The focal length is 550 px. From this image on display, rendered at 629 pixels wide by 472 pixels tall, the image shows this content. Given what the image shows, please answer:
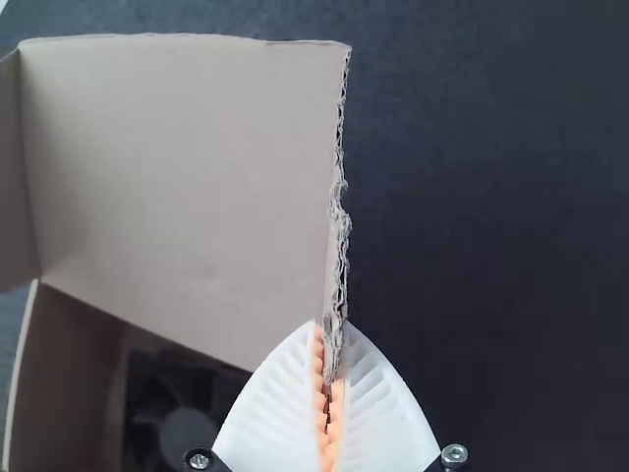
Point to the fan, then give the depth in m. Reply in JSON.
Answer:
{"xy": [168, 413], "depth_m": 0.288}

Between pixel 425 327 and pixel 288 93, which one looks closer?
pixel 288 93

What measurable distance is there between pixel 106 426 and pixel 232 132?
9.67 inches

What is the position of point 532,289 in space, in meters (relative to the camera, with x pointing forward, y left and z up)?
(0.268, -0.112, -0.022)

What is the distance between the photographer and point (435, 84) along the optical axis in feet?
1.016

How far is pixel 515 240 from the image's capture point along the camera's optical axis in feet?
0.908

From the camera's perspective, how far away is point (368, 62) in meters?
0.326

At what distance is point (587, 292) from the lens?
259 millimetres

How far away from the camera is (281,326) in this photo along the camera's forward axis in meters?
0.195

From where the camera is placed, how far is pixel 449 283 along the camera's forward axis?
11.12 inches

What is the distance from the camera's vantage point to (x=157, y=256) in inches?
8.18

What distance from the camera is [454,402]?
0.268 metres

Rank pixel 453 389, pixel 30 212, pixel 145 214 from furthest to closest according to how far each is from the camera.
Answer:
1. pixel 453 389
2. pixel 30 212
3. pixel 145 214

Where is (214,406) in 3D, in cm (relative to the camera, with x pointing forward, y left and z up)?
(28.4, 5.9, -8.8)

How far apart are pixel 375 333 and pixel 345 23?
205mm

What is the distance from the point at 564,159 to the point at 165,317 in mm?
227

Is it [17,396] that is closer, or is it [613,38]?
[17,396]
